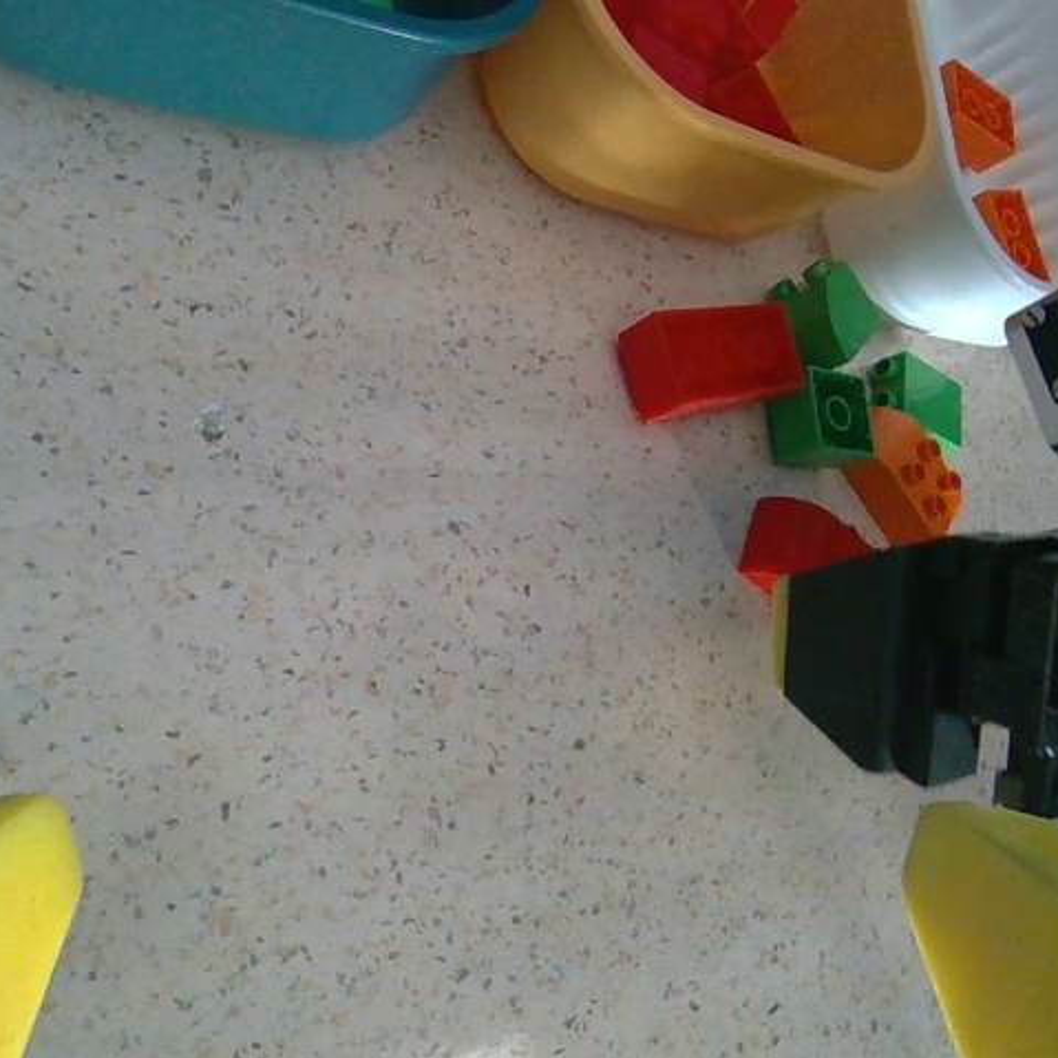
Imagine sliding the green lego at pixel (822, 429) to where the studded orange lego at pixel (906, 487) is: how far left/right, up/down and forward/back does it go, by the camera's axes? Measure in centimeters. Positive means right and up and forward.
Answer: (4, -2, 2)
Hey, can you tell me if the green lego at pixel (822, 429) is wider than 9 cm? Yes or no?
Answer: no
